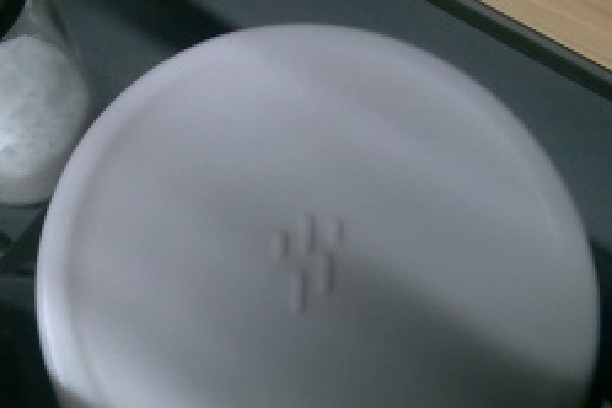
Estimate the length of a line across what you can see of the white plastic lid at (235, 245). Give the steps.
Real span ~ 7.3 cm
Edge pixels: (43, 245), (586, 245)
Apparent span = 586 - 43 = 543 px
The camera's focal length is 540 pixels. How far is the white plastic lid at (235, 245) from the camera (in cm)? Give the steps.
Depth = focal length * real span / apparent span = 540 * 7.3 / 543 = 7.3 cm
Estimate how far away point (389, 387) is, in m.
0.064
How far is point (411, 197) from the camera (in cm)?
7.4
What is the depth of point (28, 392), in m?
0.071
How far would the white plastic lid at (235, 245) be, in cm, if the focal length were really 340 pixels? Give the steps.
Depth = focal length * real span / apparent span = 340 * 7.3 / 543 = 4.6 cm
